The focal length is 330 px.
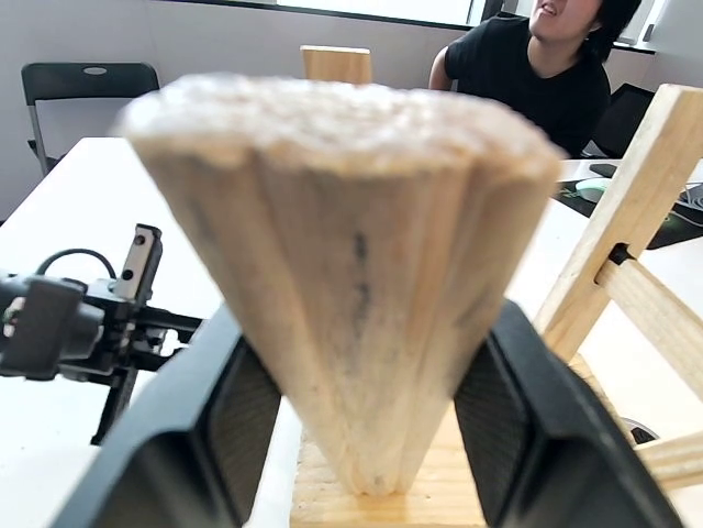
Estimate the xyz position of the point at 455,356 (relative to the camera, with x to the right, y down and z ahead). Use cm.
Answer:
(1.9, 1.5, 6.5)

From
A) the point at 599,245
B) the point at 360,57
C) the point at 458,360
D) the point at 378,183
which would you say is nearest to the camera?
the point at 378,183

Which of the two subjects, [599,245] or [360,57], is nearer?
[360,57]

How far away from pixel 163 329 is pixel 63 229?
1.008 ft

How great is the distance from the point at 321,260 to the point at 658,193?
20.5 centimetres

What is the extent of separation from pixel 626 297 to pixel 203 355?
200 mm

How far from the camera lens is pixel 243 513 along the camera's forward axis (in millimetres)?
65

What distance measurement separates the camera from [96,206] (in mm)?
438

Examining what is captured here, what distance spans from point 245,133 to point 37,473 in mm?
276

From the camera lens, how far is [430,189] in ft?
0.147

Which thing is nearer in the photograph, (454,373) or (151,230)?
(454,373)

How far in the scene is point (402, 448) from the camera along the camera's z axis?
3.88 inches

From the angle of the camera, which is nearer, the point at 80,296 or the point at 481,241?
the point at 481,241

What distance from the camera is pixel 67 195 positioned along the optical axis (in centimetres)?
45.6

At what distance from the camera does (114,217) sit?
1.376 feet

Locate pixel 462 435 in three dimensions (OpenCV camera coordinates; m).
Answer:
(0.023, 0.034, 0.074)

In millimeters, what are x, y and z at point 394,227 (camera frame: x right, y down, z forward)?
(5, -7, 48)

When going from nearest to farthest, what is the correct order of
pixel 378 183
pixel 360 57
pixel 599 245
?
1. pixel 378 183
2. pixel 360 57
3. pixel 599 245

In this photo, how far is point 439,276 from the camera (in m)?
0.055

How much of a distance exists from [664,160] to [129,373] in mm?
307

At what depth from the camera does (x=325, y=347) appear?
6.1cm

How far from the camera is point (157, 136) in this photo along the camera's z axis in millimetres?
41

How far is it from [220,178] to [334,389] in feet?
0.155
